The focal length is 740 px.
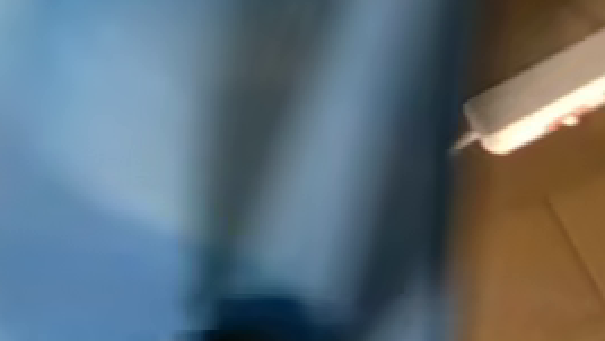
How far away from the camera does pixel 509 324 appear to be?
2.563 feet

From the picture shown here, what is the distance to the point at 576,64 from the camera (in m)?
0.387

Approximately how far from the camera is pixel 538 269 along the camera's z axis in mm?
780

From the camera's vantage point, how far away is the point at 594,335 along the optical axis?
2.456 ft

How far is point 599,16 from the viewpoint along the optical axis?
0.371m

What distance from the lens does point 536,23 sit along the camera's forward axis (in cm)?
34.5

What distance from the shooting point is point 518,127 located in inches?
15.87

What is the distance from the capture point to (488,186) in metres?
0.643

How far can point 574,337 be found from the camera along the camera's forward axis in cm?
75.5
